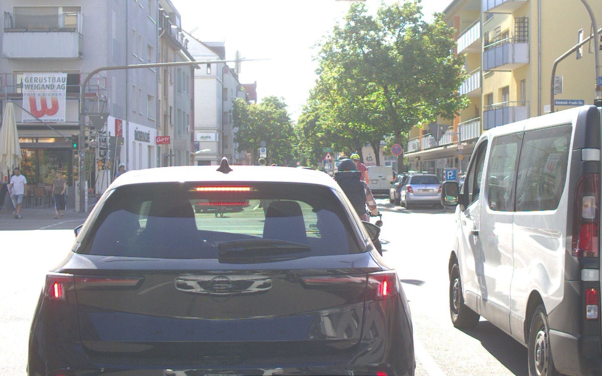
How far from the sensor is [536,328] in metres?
7.40

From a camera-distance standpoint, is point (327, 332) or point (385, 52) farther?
point (385, 52)

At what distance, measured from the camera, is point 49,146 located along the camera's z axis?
4465cm

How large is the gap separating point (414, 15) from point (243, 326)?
5344 cm

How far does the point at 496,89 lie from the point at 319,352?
55.0 m

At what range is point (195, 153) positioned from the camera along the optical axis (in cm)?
7955

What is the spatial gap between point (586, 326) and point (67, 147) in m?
42.2

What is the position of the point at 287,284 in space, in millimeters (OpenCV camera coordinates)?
(-50, 423, 4551)

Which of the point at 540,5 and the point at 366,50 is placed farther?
the point at 366,50

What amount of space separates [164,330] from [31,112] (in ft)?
140

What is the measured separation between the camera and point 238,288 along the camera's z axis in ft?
14.7

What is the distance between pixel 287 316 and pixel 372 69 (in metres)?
49.5

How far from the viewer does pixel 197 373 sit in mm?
4492

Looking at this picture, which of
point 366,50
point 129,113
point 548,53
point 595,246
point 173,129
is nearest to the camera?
point 595,246

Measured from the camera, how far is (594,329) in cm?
613

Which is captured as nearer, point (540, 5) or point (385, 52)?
point (540, 5)

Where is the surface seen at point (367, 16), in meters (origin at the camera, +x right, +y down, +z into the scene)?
(3.56, -8.65, 55.85)

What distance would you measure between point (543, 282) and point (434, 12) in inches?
2052

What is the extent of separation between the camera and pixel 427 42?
5283cm

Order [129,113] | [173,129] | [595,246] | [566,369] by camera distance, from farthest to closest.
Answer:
[173,129], [129,113], [566,369], [595,246]

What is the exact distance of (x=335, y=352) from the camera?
15.0 ft

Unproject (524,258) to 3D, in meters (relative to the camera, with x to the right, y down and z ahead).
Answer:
(1.62, 0.53, 7.71)

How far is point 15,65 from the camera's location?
46861 mm
